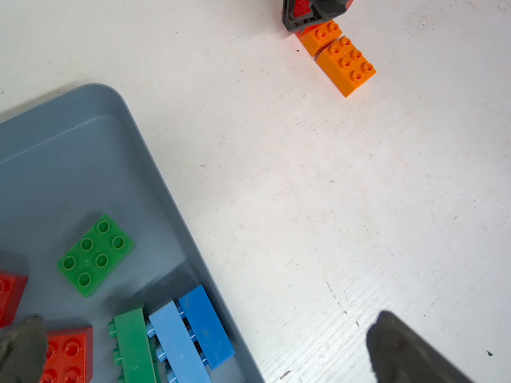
(1) If the long green brick at (x=137, y=367) and the orange bricks at (x=345, y=64) were packed into a tray keeping their left-to-right order from the photo, which end would the orange bricks at (x=345, y=64) go in, left or right?
A) left B) right
Solution: B
(2) The arm must reach the orange bricks at (x=345, y=64), starting from the long green brick at (x=137, y=367); which direction across the image is that, right or left?
A) right B) left
Solution: A
(3) Reading the photo as a north-up map, which of the orange bricks at (x=345, y=64) or the long green brick at (x=137, y=367) would you reach first when walking in from its southern edge?
A) the long green brick B) the orange bricks
Solution: A
(4) If y counts upward from the bottom of the image, does max(y of the long green brick at (x=137, y=367), y of the orange bricks at (x=345, y=64)) equal the y of the long green brick at (x=137, y=367)?
A) yes B) no
Solution: B
(5) A robot ignoring depth compares the image sizes of the long green brick at (x=137, y=367) and the orange bricks at (x=345, y=64). Would it underestimate or overestimate the true size of the orange bricks at (x=345, y=64) relative to the long green brick at (x=137, y=367)?
A) overestimate B) underestimate
Solution: B
